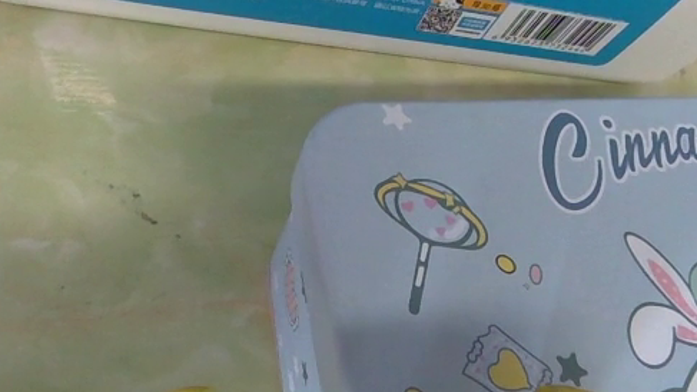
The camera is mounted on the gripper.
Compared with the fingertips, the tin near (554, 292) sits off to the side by 33 millimetres to the right.
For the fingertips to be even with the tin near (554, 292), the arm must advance 15 millimetres.
